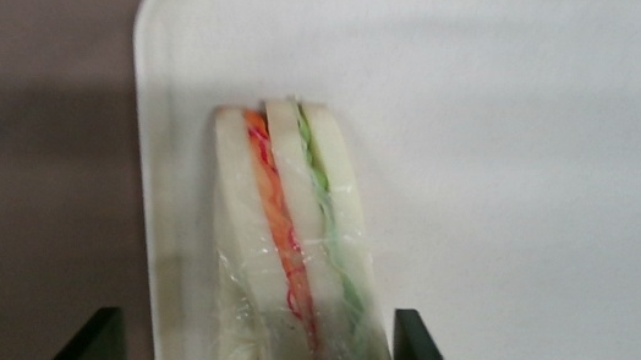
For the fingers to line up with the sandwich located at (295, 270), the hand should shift 1.1 centimetres to the right.
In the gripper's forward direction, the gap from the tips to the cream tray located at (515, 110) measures 5.9 centimetres.
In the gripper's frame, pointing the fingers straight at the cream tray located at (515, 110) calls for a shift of 11.0 centimetres to the right and 6.8 centimetres up.
